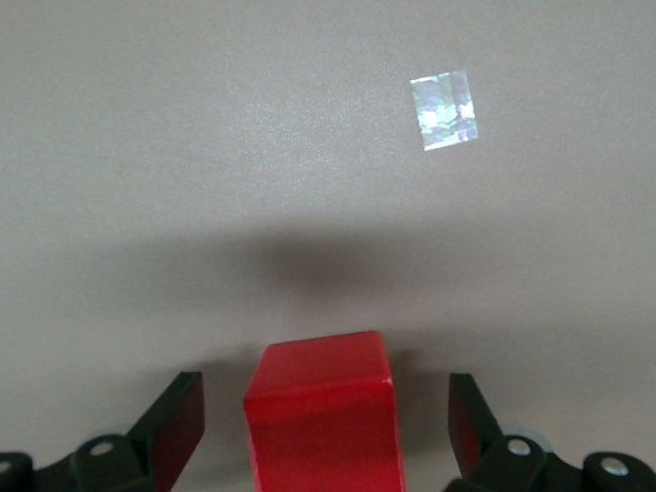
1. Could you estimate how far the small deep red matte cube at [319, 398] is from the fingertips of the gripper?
Roughly 19 millimetres
